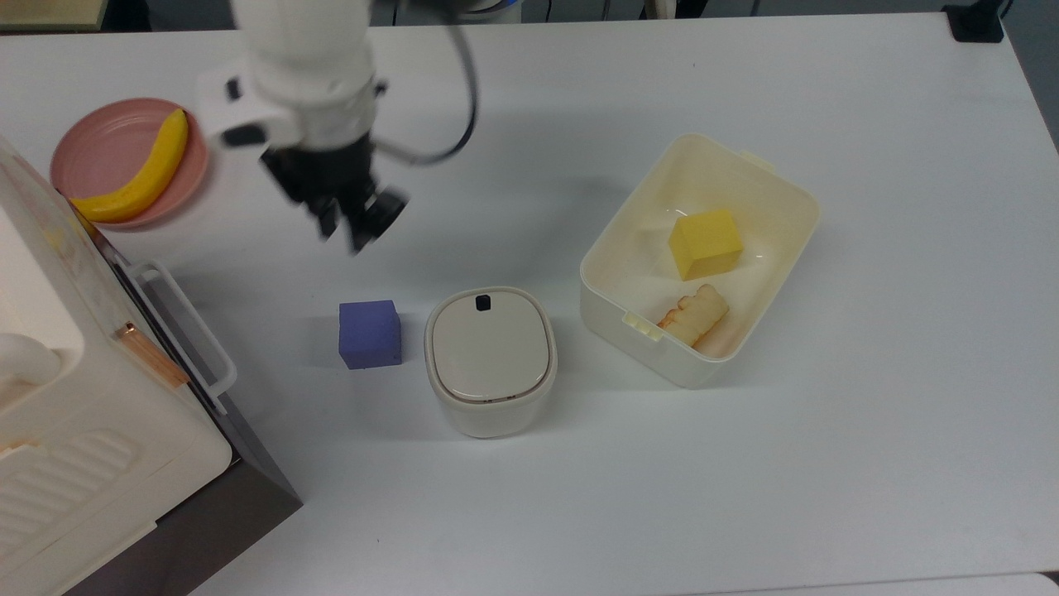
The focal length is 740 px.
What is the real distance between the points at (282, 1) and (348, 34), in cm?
4.9
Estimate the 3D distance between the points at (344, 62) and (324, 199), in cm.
21.6
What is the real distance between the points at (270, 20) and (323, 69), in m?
0.05
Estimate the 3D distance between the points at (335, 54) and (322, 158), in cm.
10.6
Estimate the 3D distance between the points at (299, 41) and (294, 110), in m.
0.07
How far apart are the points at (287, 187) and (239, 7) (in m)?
0.24
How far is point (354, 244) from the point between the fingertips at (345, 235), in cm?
2.4
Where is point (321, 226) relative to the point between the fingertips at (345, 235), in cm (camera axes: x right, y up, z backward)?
-1.9, 0.7, 1.8
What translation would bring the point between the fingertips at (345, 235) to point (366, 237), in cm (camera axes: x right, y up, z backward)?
2.6, -0.4, 2.2
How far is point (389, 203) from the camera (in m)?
0.63
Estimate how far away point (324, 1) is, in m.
0.44
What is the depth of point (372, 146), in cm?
60.2
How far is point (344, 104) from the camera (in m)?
0.52
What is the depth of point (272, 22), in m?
0.45
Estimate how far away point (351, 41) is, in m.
0.48
